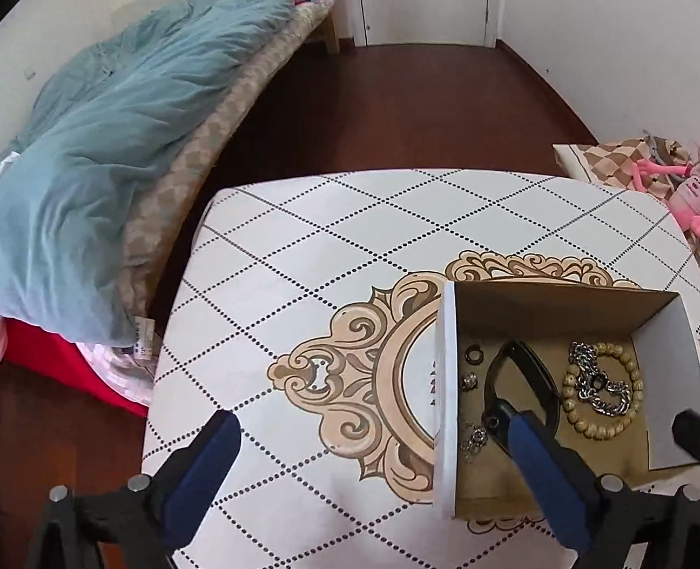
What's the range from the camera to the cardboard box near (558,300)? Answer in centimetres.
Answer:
approximately 17.3 centimetres
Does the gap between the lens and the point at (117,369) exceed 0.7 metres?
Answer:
no
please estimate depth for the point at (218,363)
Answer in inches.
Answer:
approximately 9.6 inches
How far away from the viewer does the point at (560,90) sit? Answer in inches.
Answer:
approximately 42.9 inches
